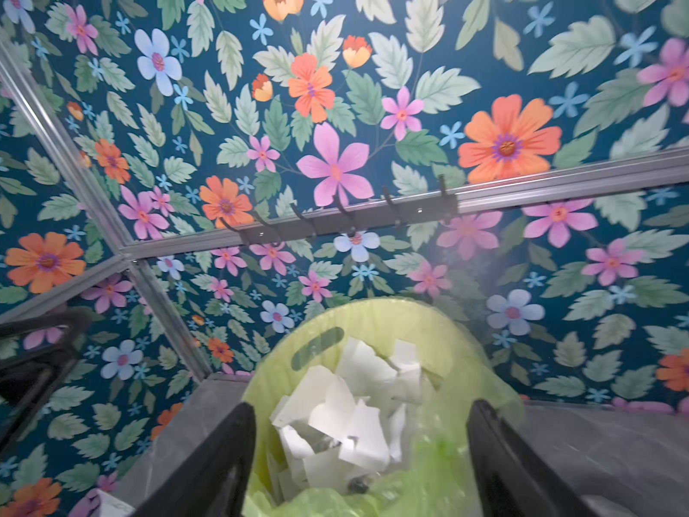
the spot at (441, 124) distance from lens (mm)	377
estimated 3D distance, the spot at (186, 98) to the spot at (615, 456) (mm)	874
estimated 3D distance, the spot at (534, 272) to the spot at (479, 93) (mm)	259
